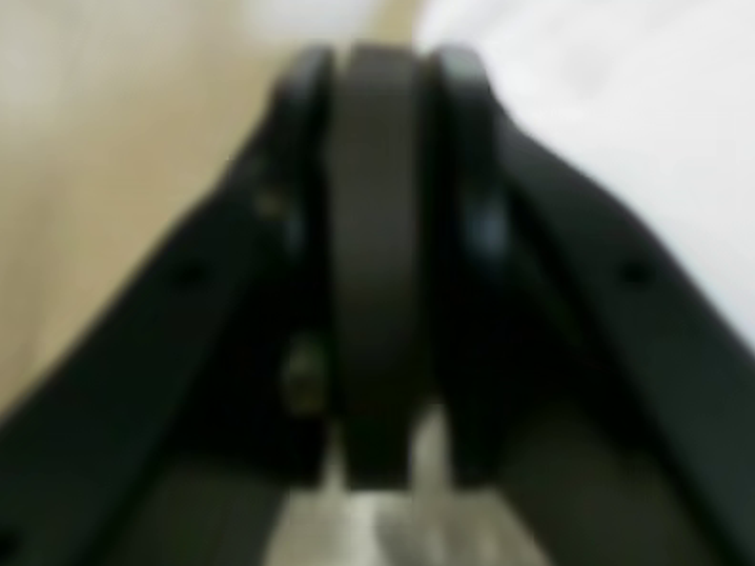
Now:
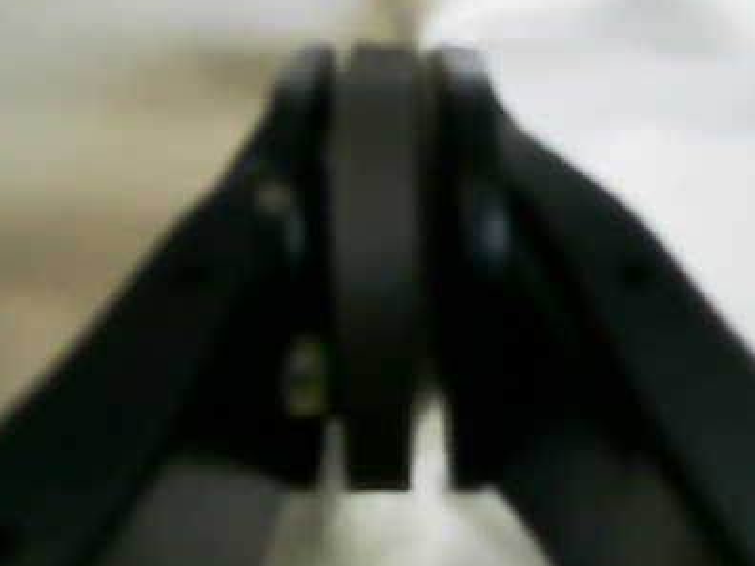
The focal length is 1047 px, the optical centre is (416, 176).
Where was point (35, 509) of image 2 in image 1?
on the gripper
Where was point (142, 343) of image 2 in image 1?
on the gripper
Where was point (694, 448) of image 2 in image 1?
on the gripper
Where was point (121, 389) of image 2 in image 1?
on the gripper
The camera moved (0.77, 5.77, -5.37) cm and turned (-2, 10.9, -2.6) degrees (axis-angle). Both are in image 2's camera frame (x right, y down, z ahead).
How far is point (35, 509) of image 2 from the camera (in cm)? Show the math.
Same point in image 1: it moves with the camera, so can't triangulate
Estimated depth ≈ 6.2 cm
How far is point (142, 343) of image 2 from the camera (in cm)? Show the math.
Same point in image 1: it moves with the camera, so can't triangulate
Estimated depth ≈ 7.7 cm
